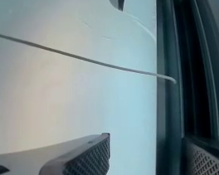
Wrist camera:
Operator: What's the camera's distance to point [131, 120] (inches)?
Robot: 6.0 inches, roughly.
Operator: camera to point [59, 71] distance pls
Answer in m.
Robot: 0.138 metres from the camera.
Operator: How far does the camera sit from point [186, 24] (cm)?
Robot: Roughly 10.2 centimetres from the viewpoint.
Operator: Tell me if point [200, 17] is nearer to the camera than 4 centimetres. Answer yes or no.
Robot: No
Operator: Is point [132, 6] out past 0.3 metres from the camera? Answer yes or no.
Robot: No
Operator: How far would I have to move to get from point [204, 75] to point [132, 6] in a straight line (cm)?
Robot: Approximately 17.9 centimetres.
